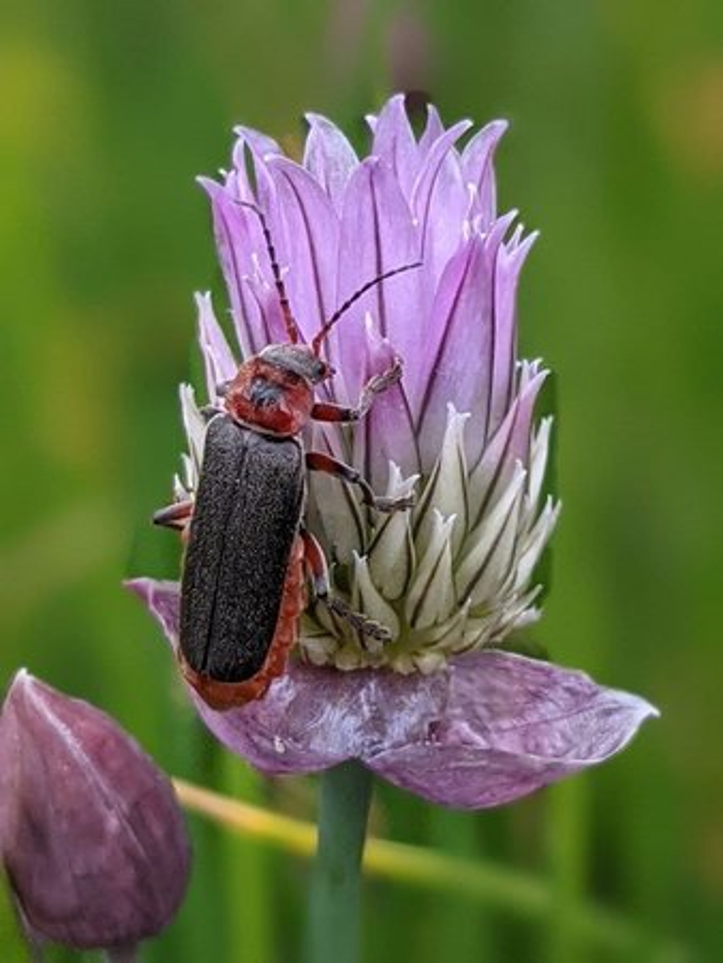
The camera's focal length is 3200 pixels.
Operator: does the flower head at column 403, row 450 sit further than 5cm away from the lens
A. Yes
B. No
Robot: A. Yes
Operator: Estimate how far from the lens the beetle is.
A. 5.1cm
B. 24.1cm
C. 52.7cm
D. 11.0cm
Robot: D. 11.0cm
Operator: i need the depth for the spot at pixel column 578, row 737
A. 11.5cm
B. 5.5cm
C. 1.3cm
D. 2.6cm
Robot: A. 11.5cm
